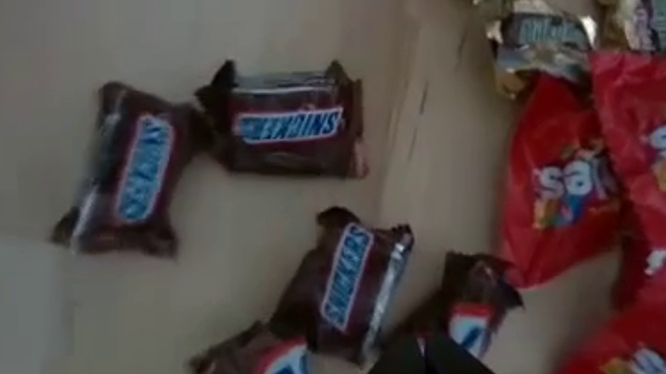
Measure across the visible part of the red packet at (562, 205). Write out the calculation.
Real span ≈ 6.1 cm
Opposite edges: (558, 275), (569, 85)
Span in pixels = √((569 − 558)² + (275 − 85)²) = 190 px
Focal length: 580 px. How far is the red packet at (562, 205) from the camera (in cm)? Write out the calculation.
Distance = focal length × real span ÷ span in pixels = 580 × 6.1 ÷ 190 = 18.6 cm
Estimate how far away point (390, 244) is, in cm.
16.8
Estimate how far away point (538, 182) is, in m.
0.185
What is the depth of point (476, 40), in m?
0.195
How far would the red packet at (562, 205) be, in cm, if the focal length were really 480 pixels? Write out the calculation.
Distance = focal length × real span ÷ span in pixels = 480 × 6.1 ÷ 190 = 15.4 cm
